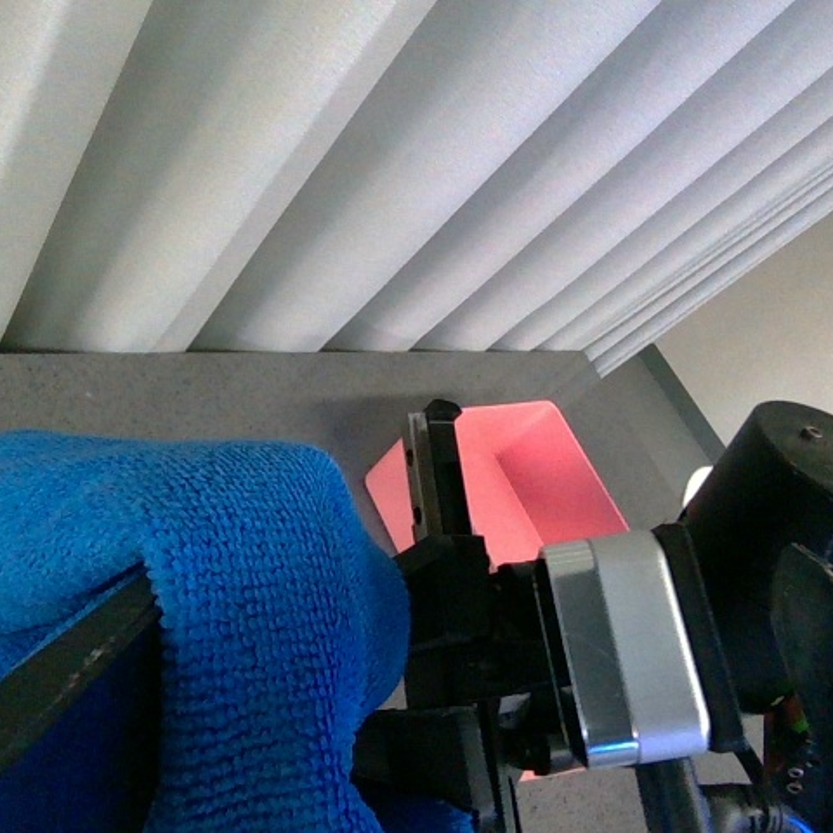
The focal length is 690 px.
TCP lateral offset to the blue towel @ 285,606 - 27 mm left
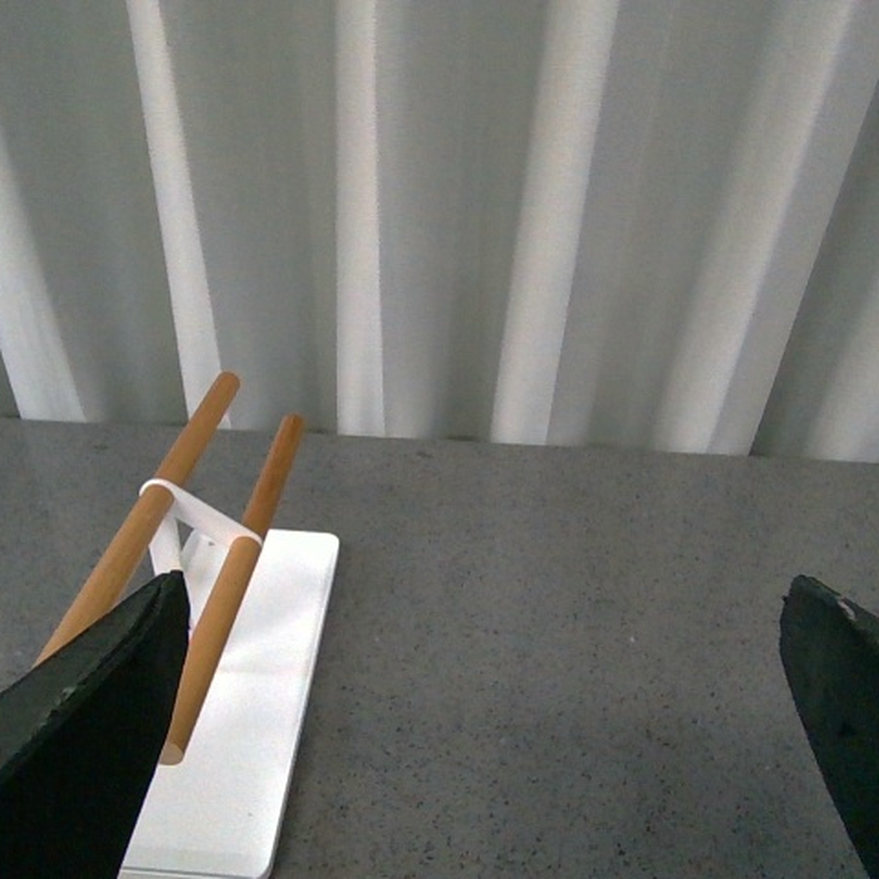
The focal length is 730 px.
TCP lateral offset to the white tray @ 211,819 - 107 mm left
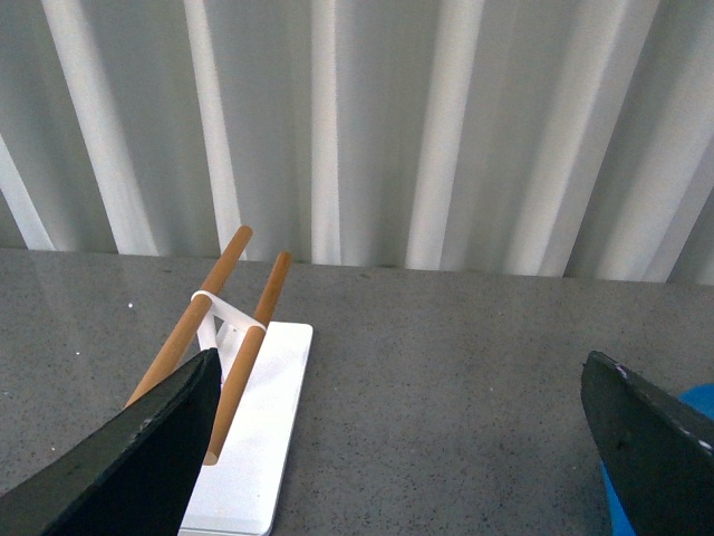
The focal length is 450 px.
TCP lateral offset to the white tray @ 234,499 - 107 mm left
